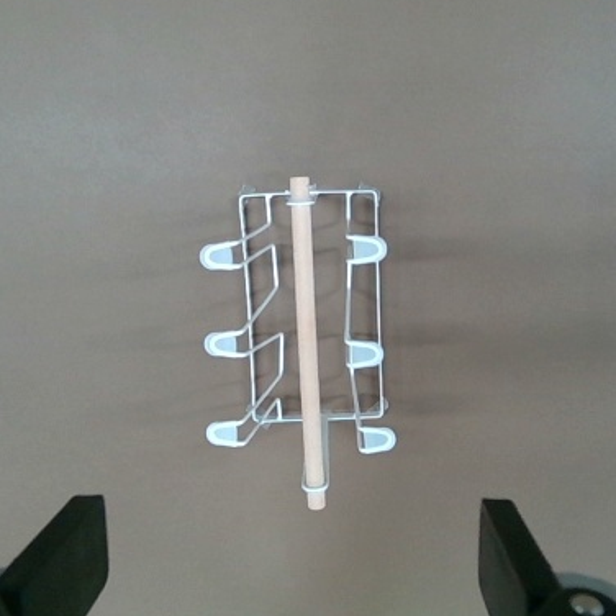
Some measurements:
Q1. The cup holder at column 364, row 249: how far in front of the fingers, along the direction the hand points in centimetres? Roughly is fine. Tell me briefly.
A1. 37 cm forward.

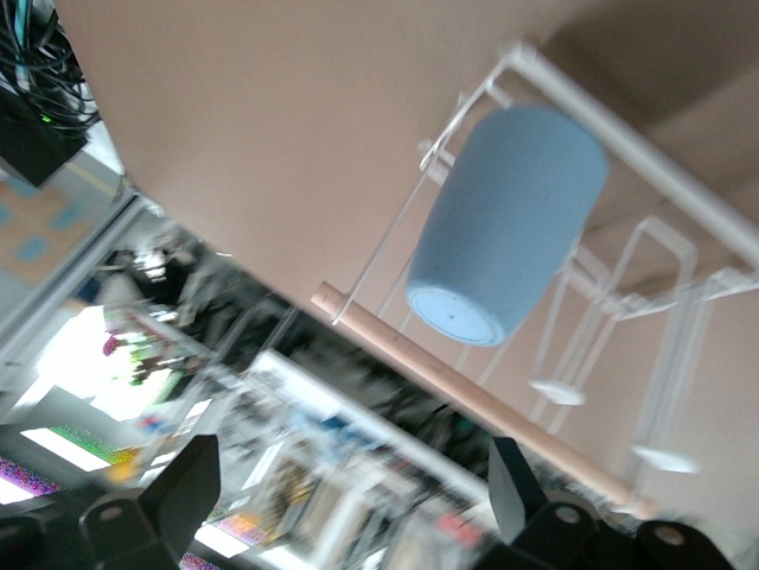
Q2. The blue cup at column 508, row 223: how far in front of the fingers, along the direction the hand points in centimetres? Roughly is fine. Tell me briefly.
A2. 5 cm forward.

